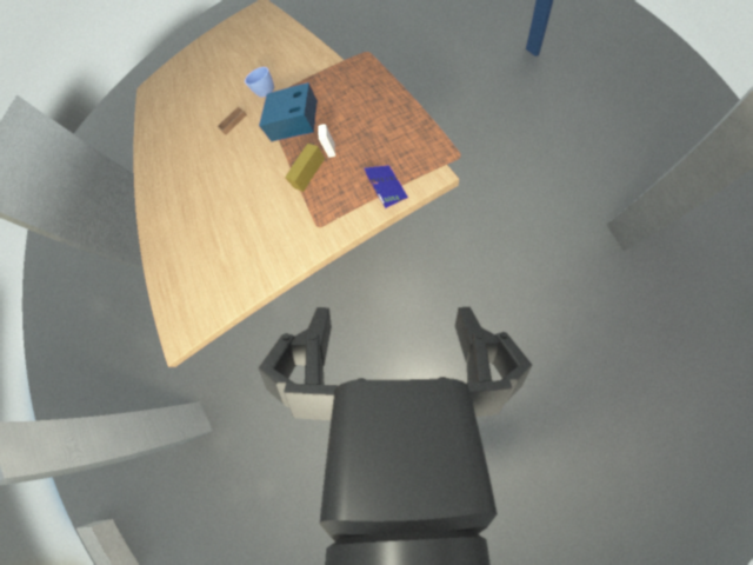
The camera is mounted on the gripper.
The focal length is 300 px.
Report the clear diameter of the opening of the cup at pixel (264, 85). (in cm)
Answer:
6.1 centimetres
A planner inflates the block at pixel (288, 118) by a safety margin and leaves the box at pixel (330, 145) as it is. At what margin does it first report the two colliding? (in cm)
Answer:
5.4 centimetres
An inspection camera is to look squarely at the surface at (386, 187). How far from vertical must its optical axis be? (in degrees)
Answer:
30°
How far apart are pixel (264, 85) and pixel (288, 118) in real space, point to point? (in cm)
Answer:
19.9 centimetres
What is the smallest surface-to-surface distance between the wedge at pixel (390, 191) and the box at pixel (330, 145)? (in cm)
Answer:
8.3 centimetres
